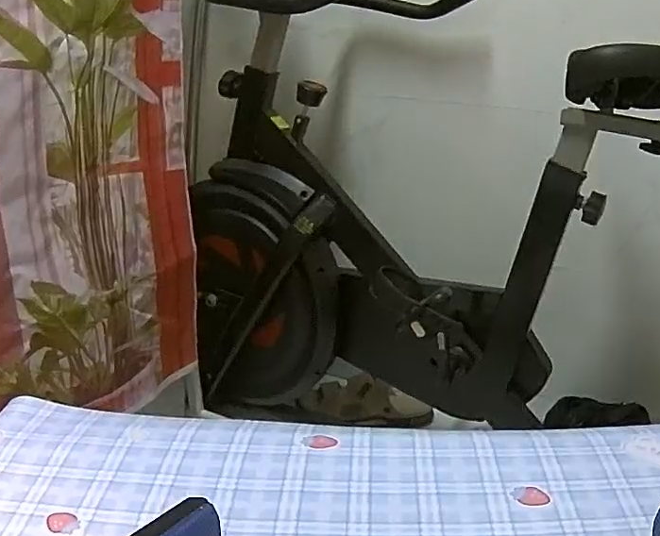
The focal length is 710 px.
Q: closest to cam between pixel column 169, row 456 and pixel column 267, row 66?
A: Pixel column 169, row 456
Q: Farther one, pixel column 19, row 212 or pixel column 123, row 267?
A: Pixel column 123, row 267
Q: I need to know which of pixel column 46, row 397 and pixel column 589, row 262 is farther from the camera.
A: Pixel column 589, row 262
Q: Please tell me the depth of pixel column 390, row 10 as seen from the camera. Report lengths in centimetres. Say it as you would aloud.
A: One hundred twenty-nine centimetres
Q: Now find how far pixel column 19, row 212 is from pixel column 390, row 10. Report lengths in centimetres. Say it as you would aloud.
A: Seventy-seven centimetres
